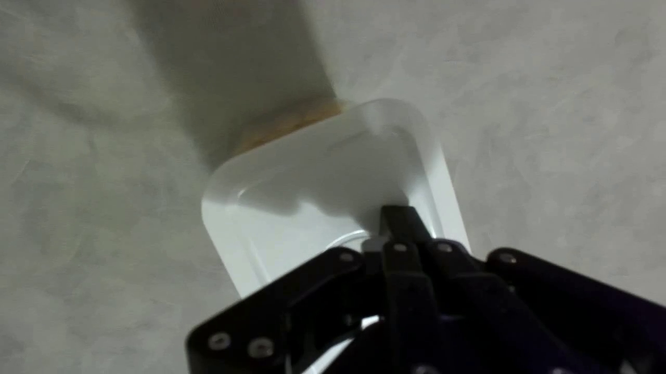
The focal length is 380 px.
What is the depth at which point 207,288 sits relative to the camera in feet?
1.111

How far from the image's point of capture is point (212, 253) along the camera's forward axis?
1.081ft

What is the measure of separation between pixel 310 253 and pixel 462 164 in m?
0.220

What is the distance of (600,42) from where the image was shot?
0.338 metres

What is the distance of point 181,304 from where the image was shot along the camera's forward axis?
33.9cm

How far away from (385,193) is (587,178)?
0.306 meters

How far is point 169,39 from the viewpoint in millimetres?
277

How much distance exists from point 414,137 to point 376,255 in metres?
0.063

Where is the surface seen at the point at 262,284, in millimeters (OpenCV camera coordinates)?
(-33, 44, 176)

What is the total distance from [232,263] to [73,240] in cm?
21.1

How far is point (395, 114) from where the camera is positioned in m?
0.166

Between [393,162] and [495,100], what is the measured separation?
0.692ft

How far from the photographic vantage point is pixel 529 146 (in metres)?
0.355

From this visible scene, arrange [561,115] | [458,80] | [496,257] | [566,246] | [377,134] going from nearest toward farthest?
[496,257]
[377,134]
[458,80]
[561,115]
[566,246]

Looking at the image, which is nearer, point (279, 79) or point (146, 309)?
point (279, 79)

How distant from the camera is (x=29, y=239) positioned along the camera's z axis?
299 millimetres

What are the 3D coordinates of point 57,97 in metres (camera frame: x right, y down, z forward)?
(-0.198, -0.066, 0.274)

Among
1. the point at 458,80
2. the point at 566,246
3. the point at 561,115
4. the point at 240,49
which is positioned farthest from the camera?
the point at 566,246

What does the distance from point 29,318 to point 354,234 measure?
0.311 meters

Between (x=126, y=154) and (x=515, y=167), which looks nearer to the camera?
(x=126, y=154)

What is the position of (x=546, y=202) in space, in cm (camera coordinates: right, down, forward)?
(21.0, 1.4, 37.8)

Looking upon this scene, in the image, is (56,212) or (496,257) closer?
(496,257)

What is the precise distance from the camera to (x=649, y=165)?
0.388m
